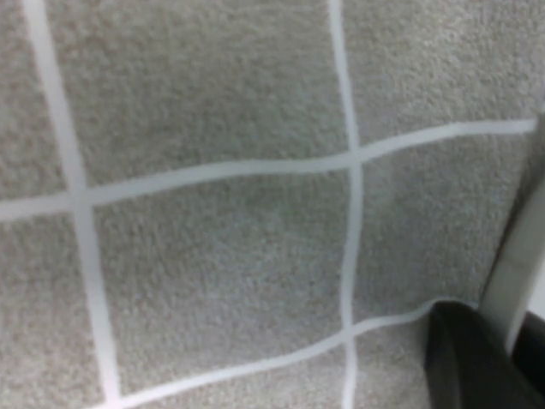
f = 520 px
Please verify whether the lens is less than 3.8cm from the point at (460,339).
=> no
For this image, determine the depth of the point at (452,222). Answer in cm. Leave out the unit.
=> 11.4
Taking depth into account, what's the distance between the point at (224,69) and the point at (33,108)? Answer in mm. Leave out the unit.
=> 31
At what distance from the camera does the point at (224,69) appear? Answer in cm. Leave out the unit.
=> 8.9
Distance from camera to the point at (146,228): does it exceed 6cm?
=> yes
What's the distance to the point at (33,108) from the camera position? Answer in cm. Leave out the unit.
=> 7.9
